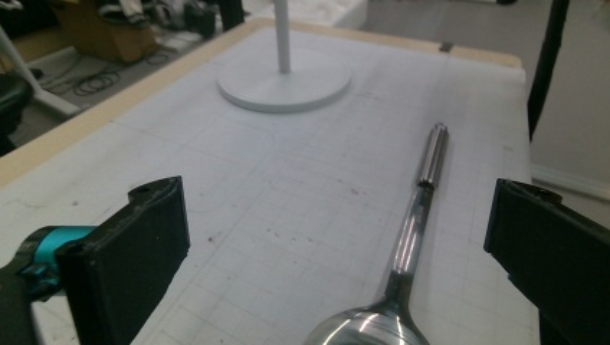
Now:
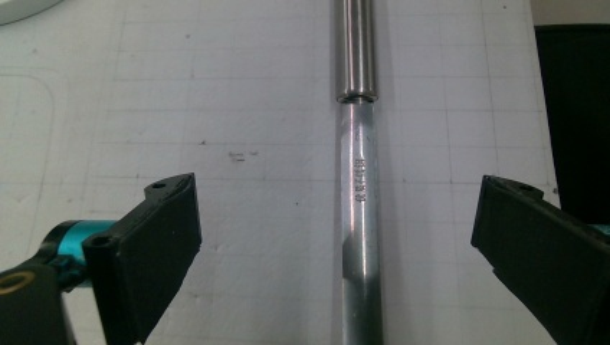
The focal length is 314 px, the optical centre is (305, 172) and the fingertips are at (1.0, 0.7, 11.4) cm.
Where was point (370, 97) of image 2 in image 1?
[434, 186]
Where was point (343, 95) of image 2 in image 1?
[419, 180]
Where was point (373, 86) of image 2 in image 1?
[436, 181]
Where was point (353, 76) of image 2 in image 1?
[427, 172]
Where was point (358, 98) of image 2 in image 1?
[427, 185]
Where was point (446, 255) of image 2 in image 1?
[459, 271]
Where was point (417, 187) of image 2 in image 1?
[449, 236]
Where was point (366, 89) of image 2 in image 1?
[432, 181]
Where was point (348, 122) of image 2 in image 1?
[417, 198]
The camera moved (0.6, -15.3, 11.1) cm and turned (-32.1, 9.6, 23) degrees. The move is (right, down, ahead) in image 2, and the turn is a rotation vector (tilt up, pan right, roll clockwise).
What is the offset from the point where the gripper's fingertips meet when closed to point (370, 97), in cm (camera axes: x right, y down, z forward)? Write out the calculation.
Match in image 1: (434, 186)
Lens distortion: small
Without the rotation = (434, 186) rotated by (32.1, -9.6, -23) degrees = (350, -49)
Shift in y = -49 - 97 = -146 px
Pixels from centre = -49 - 172 = -221 px
Depth = (focal length * move down - pixels from centre * move ahead) / shift = (314 * (-15.3) - (-221) * 11.1) / (-146) = (-4804.2 - (-2453.1)) / (-146) = -2351.1 / (-146) = 16.1 cm
Right of the camera = (x - centre x) * depth / focal length = (370 - 305) * 16.1 / 314 = 3.3 cm
Down from the camera = (y - centre y) * depth / focal length = (97 - 172) * 16.1 / 314 = -3.8 cm
Offset = (right, down, depth) - fingertips = (3.3, -3.8, 16.1) - (1.0, 0.7, 11.4) = (2.3, -4.5, 4.7) cm
If I closed now, would that point be between the fingertips? no
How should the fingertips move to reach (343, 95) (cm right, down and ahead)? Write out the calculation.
Match in image 1: (419, 180)
Lens distortion: small
Without the rotation = (419, 180) rotated by (32.1, -9.6, -23) degrees = (333, -50)
Shift in y = -50 - 95 = -145 px
Pixels from centre = -50 - 172 = -222 px
Depth = (focal length * move down - pixels from centre * move ahead) / shift = (314 * (-15.3) - (-222) * 11.1) / (-145) = (-4804.2 - (-2464.2)) / (-145) = -2340 / (-145) = 16.1 cm
Right of the camera = (x - centre x) * depth / focal length = (343 - 305) * 16.1 / 314 = 1.9 cm
Down from the camera = (y - centre y) * depth / focal length = (95 - 172) * 16.1 / 314 = -3.9 cm
Offset = (right, down, depth) - fingertips = (1.9, -3.9, 16.1) - (1.0, 0.7, 11.4) = (0.9, -4.6, 4.7) cm
If I closed now, would that point be between the fingertips? no
